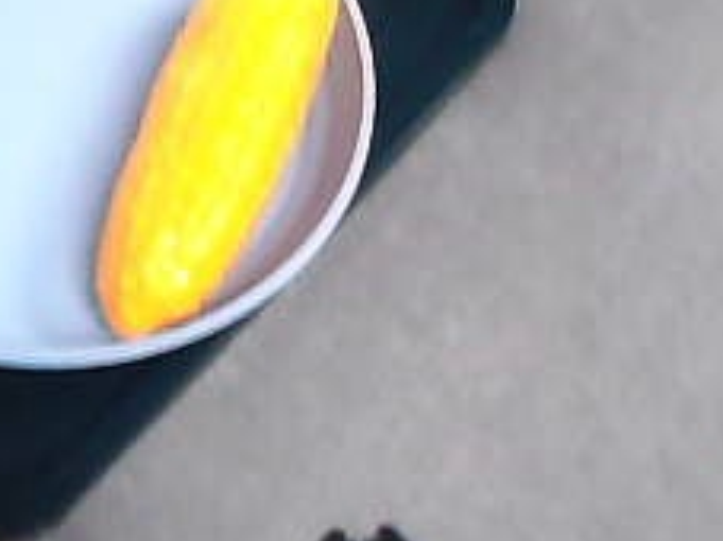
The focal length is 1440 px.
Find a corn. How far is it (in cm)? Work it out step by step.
Location: (237, 77)
Opposite edges: (144, 119), (284, 170)
Span in pixels = √((284 - 144)² + (170 - 119)²) = 149 px
Physical span ≈ 4.7 cm
Depth = focal length × physical span / span in pixels = 1440 × 4.7 / 149 = 45.4 cm
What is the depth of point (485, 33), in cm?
51.9
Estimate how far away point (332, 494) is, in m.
0.432
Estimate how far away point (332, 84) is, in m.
0.478
